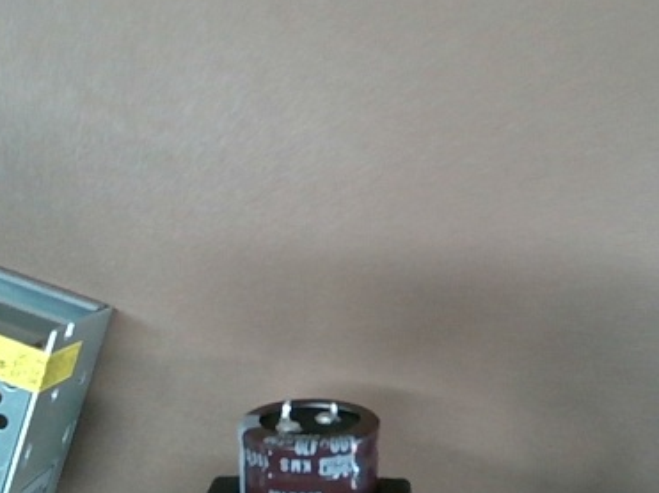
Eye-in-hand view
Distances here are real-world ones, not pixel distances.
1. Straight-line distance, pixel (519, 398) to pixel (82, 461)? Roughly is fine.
13 centimeters
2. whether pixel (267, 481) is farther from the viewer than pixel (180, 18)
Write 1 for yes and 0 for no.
0
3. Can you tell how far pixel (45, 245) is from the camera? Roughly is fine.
20 centimeters
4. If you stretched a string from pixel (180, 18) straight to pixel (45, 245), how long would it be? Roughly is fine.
8 centimeters
